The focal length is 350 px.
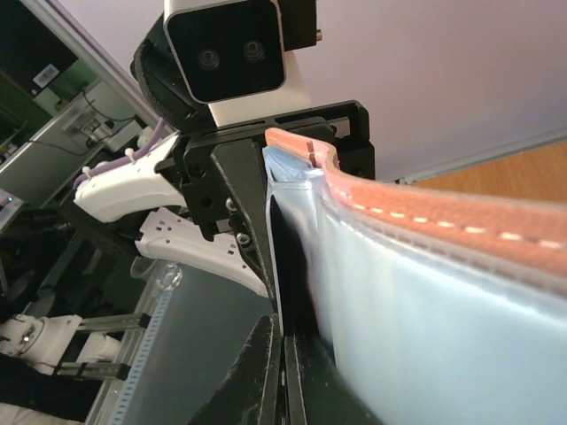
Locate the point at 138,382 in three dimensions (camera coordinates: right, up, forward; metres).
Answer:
(-0.292, -0.353, 0.707)

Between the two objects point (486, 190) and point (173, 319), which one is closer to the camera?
point (486, 190)

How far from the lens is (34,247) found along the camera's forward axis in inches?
117.92

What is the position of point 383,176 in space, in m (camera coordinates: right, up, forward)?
(0.211, 0.069, 0.720)

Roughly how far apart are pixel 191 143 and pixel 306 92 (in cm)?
6.3

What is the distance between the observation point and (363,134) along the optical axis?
18.0 centimetres

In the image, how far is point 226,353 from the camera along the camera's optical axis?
24.60 inches

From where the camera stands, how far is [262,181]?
141 mm

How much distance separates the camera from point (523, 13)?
18.06 inches

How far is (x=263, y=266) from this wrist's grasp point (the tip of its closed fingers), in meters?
0.029

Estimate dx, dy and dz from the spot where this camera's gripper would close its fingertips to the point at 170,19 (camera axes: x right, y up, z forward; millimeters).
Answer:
(-40, 102, 28)

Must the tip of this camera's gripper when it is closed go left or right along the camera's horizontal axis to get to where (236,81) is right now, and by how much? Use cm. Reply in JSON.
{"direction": "left", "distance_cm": 2.0}

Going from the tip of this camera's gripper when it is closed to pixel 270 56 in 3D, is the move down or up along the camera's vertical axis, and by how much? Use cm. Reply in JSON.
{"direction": "up", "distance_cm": 9.6}

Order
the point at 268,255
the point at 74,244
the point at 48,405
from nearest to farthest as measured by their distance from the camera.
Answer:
the point at 268,255 < the point at 48,405 < the point at 74,244

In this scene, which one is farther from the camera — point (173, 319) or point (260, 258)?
point (173, 319)

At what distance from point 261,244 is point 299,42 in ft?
0.287

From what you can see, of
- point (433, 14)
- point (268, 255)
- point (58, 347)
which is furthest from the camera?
point (58, 347)

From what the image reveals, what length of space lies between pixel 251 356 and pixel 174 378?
2.246 ft

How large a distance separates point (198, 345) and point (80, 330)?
1.497 feet

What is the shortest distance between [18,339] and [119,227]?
0.681 metres

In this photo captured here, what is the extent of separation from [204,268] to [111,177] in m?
0.173

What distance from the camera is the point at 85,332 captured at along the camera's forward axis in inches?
36.31

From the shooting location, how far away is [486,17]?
468mm

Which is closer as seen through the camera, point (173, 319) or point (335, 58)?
point (335, 58)

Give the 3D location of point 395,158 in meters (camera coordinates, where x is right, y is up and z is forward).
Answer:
(0.223, 0.101, 0.679)

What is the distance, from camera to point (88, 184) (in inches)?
16.27

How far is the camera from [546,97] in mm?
536
